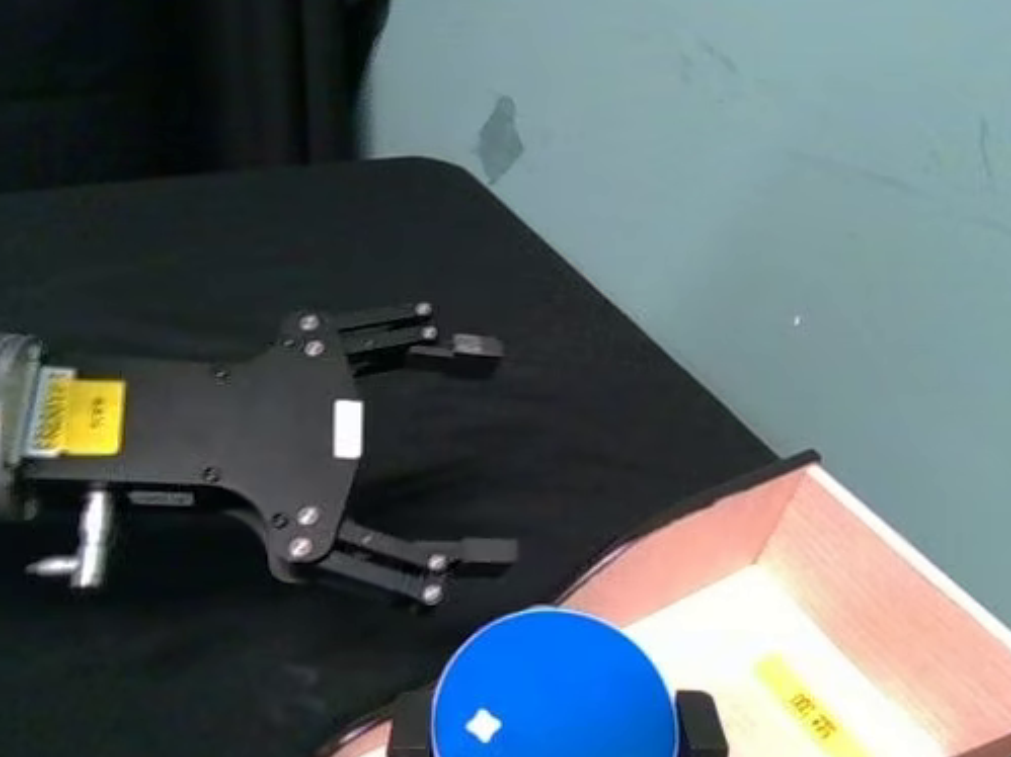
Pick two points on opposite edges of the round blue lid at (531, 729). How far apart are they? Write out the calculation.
Actual size ~ 4.7 cm
Opposite edges: (432, 729), (675, 729)
Apparent size = 675 - 432 = 243 px
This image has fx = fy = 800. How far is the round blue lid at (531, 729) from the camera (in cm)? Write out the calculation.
Depth = focal length * actual size / apparent size = 800 * 4.7 / 243 = 15.5 cm
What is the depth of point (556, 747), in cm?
15.3
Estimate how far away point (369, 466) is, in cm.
44.2
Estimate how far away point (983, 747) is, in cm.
24.6
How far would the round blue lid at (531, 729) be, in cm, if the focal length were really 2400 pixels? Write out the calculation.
Depth = focal length * actual size / apparent size = 2400 * 4.7 / 243 = 46.4 cm
